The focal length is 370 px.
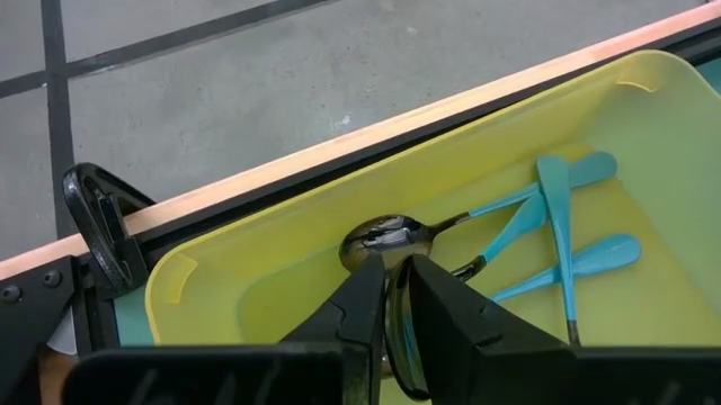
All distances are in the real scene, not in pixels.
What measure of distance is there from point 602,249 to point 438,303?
0.545 ft

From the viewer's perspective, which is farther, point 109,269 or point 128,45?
point 128,45

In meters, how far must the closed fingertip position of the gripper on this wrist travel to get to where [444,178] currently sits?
0.097

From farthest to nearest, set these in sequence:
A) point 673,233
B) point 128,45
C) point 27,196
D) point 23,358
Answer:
point 128,45 → point 27,196 → point 673,233 → point 23,358

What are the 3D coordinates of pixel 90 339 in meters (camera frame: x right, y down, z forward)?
(-0.135, 0.066, 0.178)

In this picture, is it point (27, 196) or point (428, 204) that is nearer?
point (428, 204)

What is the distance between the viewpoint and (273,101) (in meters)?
1.217

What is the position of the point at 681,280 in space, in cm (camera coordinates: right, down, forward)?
(17.2, 4.1, 19.6)

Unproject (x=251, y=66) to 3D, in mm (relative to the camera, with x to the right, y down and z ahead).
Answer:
(-390, -485, 1266)

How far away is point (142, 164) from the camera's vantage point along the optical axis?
1153 mm

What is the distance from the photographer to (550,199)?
206 millimetres

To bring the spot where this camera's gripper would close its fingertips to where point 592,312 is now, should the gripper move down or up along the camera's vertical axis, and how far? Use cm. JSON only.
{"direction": "down", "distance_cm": 3.7}

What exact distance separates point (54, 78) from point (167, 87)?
41.5 centimetres

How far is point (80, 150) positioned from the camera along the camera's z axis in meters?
1.178

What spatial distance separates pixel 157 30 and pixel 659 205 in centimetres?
159.6

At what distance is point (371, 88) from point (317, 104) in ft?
0.621

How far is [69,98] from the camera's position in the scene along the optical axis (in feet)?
4.082

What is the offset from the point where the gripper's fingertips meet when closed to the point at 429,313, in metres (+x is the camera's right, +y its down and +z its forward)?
(0.005, 0.006, -0.025)

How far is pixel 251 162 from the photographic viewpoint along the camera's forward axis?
114.3 cm

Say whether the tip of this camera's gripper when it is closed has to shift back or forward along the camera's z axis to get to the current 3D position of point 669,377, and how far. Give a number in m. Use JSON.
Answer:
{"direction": "back", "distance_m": 0.074}

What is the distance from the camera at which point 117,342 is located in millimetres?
177

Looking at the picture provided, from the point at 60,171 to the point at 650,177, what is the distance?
4.855 ft

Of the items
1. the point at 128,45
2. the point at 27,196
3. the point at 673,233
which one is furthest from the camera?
the point at 128,45

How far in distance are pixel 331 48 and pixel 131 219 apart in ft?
3.999

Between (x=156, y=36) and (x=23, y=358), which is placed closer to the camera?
(x=23, y=358)

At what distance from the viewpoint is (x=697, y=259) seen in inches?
7.57

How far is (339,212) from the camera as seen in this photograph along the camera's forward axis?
0.179 metres
